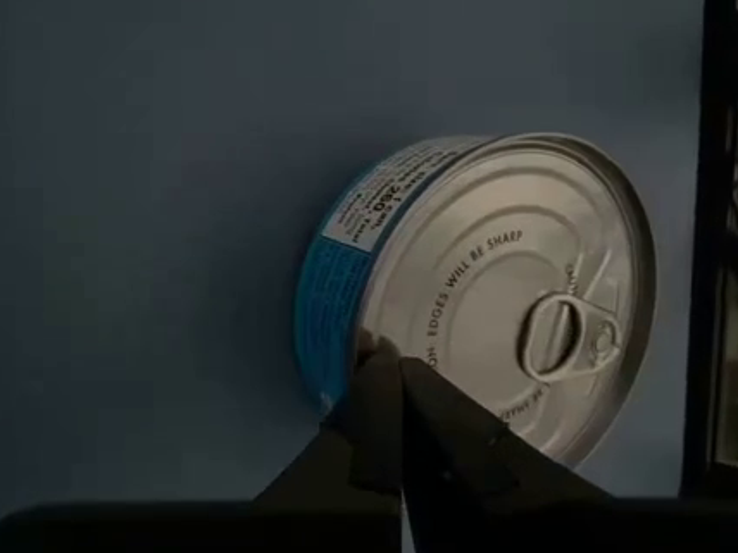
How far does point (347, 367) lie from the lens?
118 mm

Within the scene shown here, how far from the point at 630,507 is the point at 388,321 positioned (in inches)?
3.34

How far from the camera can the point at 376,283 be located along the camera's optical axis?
11.4cm

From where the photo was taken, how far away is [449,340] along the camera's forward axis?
0.129 metres

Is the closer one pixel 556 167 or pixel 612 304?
pixel 556 167

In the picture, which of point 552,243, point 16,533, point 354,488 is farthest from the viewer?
point 552,243

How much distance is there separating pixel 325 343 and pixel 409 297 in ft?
0.071

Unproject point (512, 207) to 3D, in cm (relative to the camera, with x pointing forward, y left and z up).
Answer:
(13.1, -3.3, 1.6)

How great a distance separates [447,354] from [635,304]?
0.070 m

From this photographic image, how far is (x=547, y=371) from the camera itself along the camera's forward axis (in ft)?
0.481

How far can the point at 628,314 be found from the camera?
164 millimetres

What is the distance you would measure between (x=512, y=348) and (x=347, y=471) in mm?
87

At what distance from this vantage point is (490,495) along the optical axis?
2.27 inches

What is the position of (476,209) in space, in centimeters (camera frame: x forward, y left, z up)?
(12.5, -2.4, 1.5)

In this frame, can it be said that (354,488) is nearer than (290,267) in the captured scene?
Yes

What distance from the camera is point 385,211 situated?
0.120 metres

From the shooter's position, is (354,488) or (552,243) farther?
(552,243)

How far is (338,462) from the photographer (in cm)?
6.4

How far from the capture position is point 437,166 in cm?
12.1

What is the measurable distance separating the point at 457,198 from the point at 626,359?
86 millimetres

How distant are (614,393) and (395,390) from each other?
109 millimetres

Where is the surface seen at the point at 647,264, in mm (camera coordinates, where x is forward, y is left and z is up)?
(163, -80, 3)

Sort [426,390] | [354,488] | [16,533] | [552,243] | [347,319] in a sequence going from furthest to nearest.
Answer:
[552,243] → [347,319] → [426,390] → [354,488] → [16,533]
